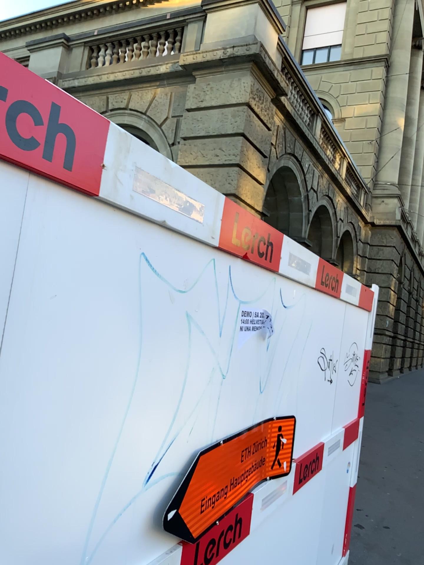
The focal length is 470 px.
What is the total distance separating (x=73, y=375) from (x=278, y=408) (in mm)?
1200

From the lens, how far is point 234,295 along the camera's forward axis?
151 cm

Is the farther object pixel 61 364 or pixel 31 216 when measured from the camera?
pixel 61 364

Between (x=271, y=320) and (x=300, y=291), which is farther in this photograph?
(x=300, y=291)

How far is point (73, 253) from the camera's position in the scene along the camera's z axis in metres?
0.88

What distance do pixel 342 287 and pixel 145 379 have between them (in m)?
1.89

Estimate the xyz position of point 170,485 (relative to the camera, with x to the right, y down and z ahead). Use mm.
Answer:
(-108, 548, 1235)

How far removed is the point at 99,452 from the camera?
0.98m

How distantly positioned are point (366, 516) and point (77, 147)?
15.6 ft

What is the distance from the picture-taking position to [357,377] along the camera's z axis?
338cm

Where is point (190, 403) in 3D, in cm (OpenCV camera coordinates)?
(-6, 35, 131)

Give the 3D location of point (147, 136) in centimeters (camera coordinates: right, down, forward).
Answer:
(-14, -31, 105)

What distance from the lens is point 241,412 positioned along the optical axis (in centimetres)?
161

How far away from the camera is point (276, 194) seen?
172cm

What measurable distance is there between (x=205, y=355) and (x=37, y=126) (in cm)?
82

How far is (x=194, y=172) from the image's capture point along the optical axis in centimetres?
123

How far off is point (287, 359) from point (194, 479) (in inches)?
30.9

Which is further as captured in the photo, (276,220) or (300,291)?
(300,291)

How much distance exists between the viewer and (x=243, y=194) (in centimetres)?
150

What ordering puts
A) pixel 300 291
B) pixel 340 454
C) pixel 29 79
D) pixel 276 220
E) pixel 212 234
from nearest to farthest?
pixel 29 79, pixel 212 234, pixel 276 220, pixel 300 291, pixel 340 454

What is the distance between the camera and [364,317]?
3.23 metres

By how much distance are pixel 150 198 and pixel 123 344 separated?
327mm

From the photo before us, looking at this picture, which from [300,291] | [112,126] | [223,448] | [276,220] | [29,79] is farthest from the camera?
[300,291]
